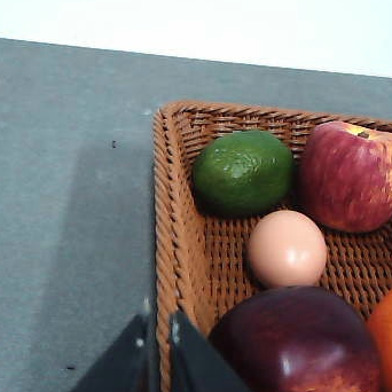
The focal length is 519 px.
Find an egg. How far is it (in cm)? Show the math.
Pixel: (288, 250)
Opposite edges: (248, 248), (327, 248)
Size in the image = 327 − 248 = 79 px
Physical size ≈ 4.4 cm
Distance = focal length × physical size ÷ size in the image = 519 × 4.4 ÷ 79 = 28.9 cm
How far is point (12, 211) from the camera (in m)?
0.36
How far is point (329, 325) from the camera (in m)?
0.20
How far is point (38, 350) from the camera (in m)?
0.26
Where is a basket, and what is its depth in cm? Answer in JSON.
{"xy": [178, 239], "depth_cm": 24.5}
